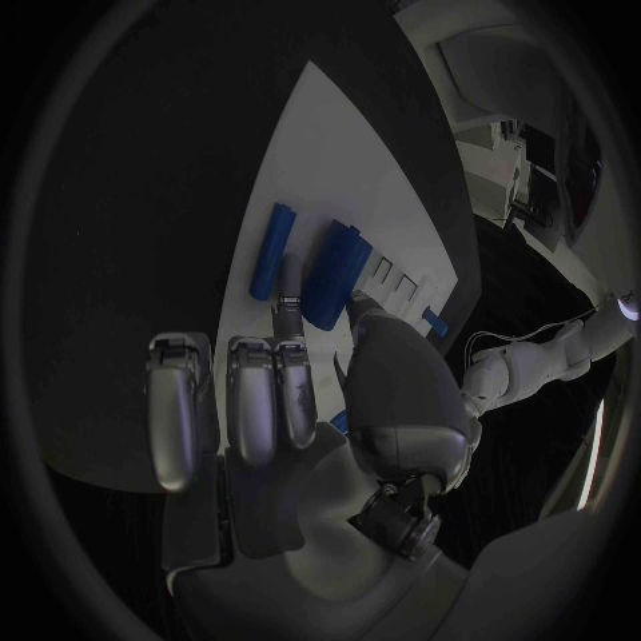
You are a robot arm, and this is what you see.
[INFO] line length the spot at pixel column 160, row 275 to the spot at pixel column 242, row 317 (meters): 0.064
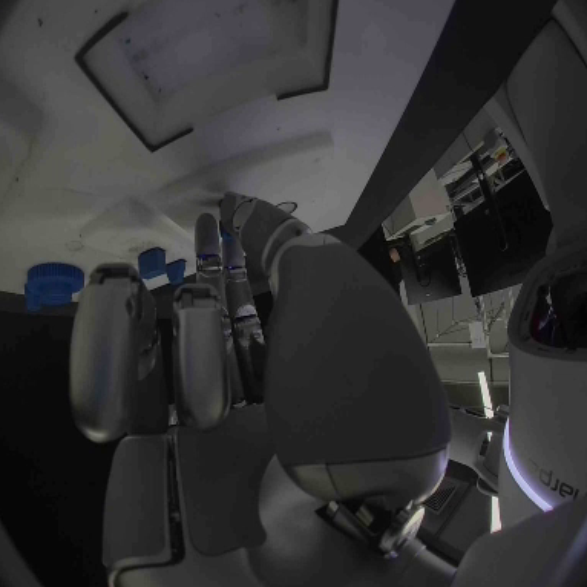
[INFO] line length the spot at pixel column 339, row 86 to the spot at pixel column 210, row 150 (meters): 0.070
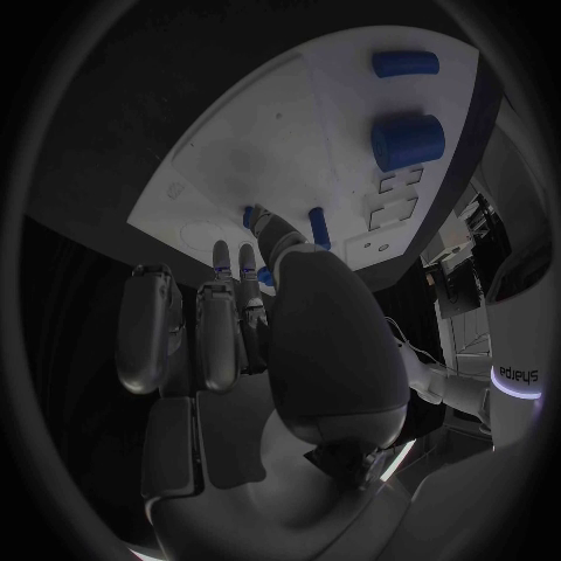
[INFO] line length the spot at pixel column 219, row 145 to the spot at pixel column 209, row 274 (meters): 0.232
